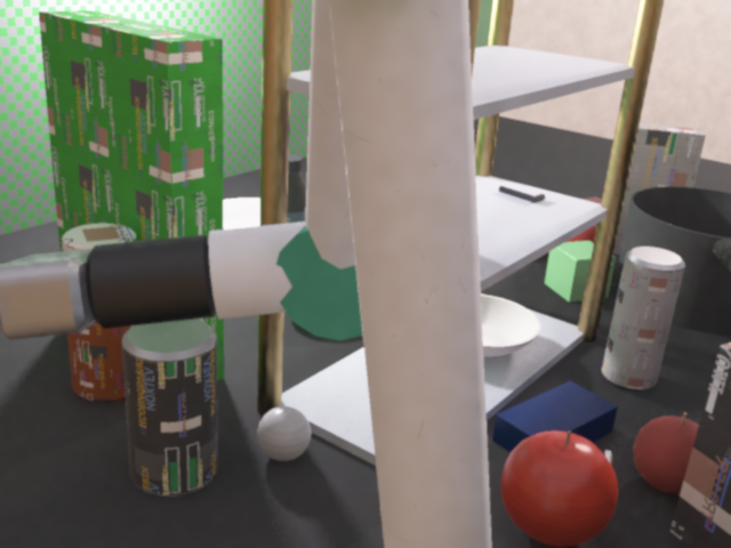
Q: How far into the scene is the hex key at <522, 194>, counting from the camera? Tell me briefly.
A: Estimated at 82.9 centimeters.
Q: If you measured from the camera, would the block at <571, 270> or the ball at <283, 433> be closer? Answer in a sentence.
A: The closer one is the ball.
Q: Which one is farther, camera-wise: the can at <642, 317> or the point at <123, 62>? Tell me briefly.
A: Looks like the can at <642, 317>.
